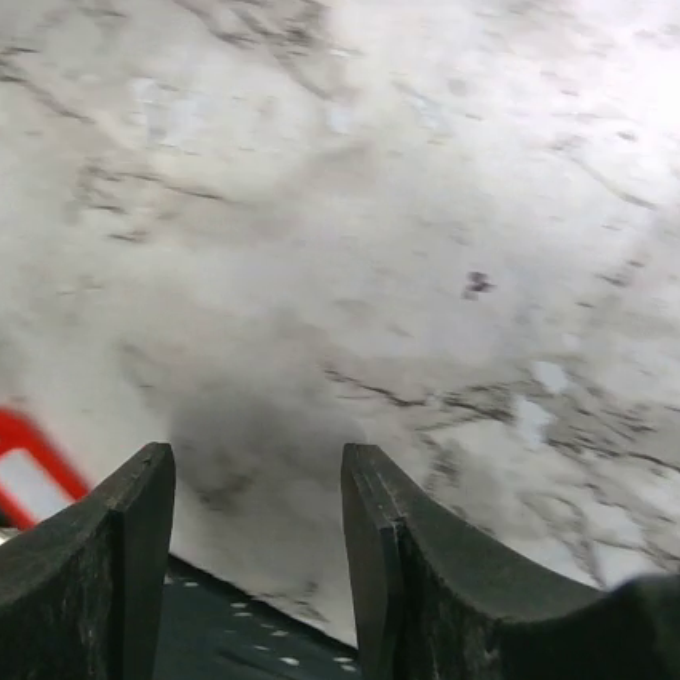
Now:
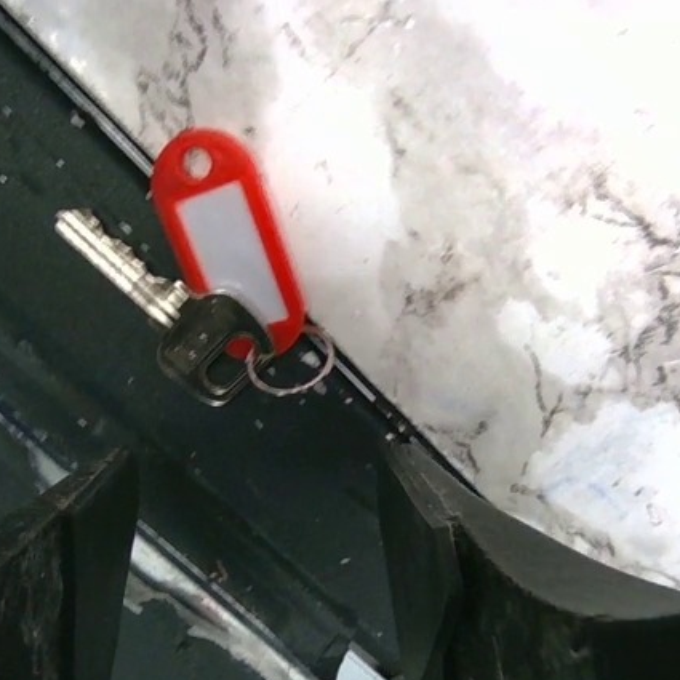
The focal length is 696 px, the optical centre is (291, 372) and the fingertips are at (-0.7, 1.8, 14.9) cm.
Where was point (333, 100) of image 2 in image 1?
[73, 359]
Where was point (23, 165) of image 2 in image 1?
out of view
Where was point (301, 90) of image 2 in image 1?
[45, 358]
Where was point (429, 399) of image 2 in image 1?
[256, 572]
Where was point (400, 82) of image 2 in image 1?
[123, 332]
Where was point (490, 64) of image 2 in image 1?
[194, 300]
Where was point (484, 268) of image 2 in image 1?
[257, 461]
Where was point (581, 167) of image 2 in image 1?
[308, 361]
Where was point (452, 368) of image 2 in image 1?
[265, 545]
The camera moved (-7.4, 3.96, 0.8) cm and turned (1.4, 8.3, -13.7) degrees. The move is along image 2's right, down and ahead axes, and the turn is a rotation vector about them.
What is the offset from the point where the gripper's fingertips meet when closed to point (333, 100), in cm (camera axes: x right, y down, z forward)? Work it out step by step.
Same point in image 1: (73, 359)
Lens distortion: small
With the camera's turn undone = (73, 359) rotated by (-1.4, -8.3, 13.7) degrees = (-35, 309)
Disparity in x = -35 - 333 = -368 px
Pixels from centre = -35 - 291 = -326 px
Depth = (focal length * move right - pixels from centre * move ahead) / disparity = (696 * (-7.4) - (-326) * 0.8) / (-368) = (-5150.4 - (-260.8)) / (-368) = -4889.6 / (-368) = 13.3 cm
Right of the camera = (x - centre x) * depth / focal length = (333 - 291) * 13.3 / 696 = 0.8 cm
Down from the camera = (y - centre y) * depth / focal length = (100 - 372) * 13.3 / 696 = -5.2 cm
Offset = (right, down, depth) - fingertips = (0.8, -5.2, 13.3) - (-0.7, 1.8, 14.9) = (1.5, -7.0, -1.6) cm
Between the fingers? no
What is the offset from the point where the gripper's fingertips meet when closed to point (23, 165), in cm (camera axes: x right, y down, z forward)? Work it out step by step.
Same point in image 1: out of view, so can't triangulate
Depth ≈ 14.0 cm
Right of the camera = (x - centre x) * depth / focal length = (23 - 291) * 14.0 / 696 = -5.4 cm
Down from the camera = (y - centre y) * depth / focal length = (165 - 372) * 14.0 / 696 = -4.2 cm
Offset = (right, down, depth) - fingertips = (-5.4, -4.2, 14.0) - (-0.7, 1.8, 14.9) = (-4.7, -6.0, -0.9) cm
Between the fingers? no
